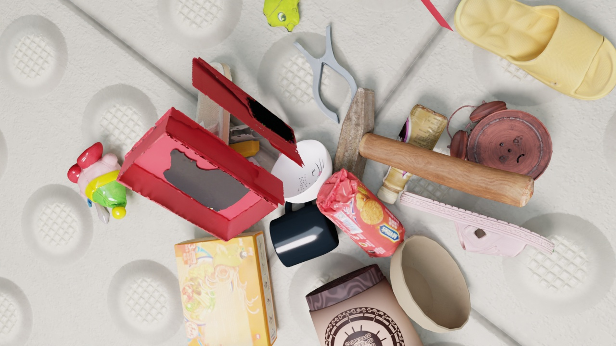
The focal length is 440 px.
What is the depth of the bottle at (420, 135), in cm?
71.9
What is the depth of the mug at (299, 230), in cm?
75.1
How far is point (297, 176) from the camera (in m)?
0.715
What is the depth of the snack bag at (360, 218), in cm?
70.2
